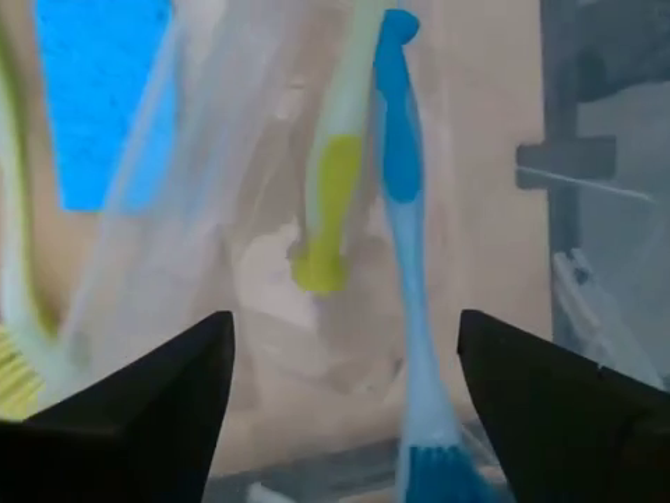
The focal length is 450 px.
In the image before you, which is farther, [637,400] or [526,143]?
[526,143]

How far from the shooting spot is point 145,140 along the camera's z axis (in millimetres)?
222

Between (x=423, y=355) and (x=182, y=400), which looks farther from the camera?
(x=423, y=355)

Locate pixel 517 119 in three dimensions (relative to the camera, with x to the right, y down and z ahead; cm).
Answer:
(10.6, -7.7, 26.9)

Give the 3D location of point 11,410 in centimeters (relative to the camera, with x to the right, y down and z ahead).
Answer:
(-16.7, 8.2, 22.2)

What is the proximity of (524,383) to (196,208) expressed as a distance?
0.677 ft

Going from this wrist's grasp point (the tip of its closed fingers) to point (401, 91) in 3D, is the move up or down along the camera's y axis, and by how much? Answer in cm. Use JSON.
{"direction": "up", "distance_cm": 9.7}

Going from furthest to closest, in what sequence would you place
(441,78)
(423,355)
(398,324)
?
(398,324), (441,78), (423,355)

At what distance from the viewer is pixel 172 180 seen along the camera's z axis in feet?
0.77

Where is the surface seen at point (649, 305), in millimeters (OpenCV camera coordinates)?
(212, 36, 315)

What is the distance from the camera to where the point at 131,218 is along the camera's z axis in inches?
9.61

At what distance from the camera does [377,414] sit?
0.976ft

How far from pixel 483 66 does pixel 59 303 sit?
275mm

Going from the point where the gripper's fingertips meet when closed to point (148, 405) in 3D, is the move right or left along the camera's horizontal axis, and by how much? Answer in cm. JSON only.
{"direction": "left", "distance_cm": 3.0}

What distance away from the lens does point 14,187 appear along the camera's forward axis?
229mm

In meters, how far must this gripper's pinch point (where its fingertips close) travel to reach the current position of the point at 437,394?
0.10

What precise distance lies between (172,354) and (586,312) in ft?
0.97

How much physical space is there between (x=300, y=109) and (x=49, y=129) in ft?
0.43

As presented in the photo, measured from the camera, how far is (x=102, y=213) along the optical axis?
0.790 ft

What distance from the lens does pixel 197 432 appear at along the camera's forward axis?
0.261 ft

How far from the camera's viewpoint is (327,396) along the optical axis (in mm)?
288

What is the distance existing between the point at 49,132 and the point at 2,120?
0.02 metres

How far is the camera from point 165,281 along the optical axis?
255 mm

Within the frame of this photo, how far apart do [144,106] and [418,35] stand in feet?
0.49

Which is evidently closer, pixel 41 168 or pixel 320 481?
pixel 41 168

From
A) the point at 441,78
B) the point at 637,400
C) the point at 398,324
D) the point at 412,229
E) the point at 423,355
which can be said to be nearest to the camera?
the point at 637,400

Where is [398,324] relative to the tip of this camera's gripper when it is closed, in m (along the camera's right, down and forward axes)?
(0.036, 0.026, 0.176)
